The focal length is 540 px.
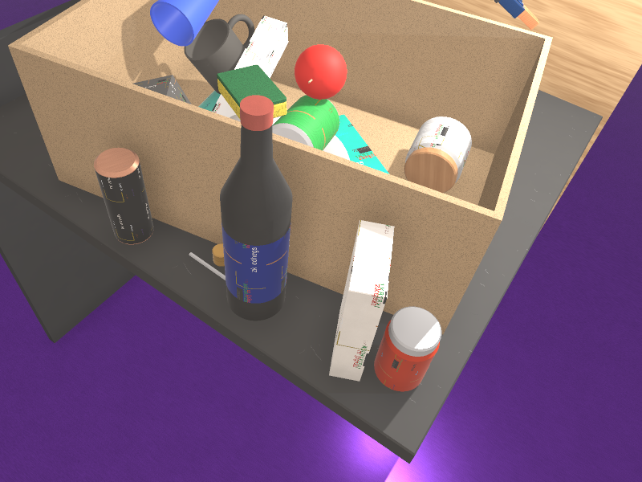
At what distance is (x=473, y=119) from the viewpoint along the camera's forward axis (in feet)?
3.00

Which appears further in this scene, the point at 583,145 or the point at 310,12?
the point at 583,145

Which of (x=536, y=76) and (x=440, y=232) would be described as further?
(x=536, y=76)

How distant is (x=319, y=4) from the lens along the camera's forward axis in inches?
34.62

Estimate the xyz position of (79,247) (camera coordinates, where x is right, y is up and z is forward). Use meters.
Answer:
(-0.552, -0.014, 1.241)

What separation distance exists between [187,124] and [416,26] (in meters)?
0.42

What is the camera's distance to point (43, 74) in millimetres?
657

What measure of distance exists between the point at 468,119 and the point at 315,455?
794mm

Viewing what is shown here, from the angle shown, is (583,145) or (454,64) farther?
(583,145)

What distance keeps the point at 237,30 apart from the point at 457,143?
0.45 m

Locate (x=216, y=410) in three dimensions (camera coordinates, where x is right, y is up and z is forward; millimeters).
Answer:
(-244, -394, 1267)

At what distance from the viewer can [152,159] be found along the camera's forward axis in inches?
27.12

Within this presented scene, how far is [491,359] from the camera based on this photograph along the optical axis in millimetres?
1421

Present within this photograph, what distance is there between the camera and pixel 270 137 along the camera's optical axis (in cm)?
50.4

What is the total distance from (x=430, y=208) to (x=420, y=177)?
289mm

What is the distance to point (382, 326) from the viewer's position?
2.302ft

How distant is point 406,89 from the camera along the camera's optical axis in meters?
0.92
